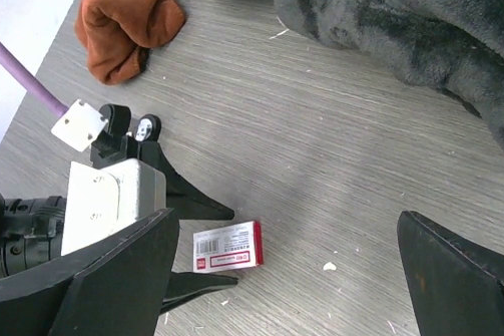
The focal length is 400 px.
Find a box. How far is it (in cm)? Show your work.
Location: (228, 246)
Opposite edges: (224, 227), (229, 269)
Span in the image = √((229 − 224)² + (269 − 227)²) = 42 px
Physical span ≈ 3.9 cm
Distance from the camera = focal length × physical span ÷ span in the image = 400 × 3.9 ÷ 42 = 37.1 cm
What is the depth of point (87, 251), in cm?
10.2
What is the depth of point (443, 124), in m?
0.307
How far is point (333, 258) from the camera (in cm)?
32.0
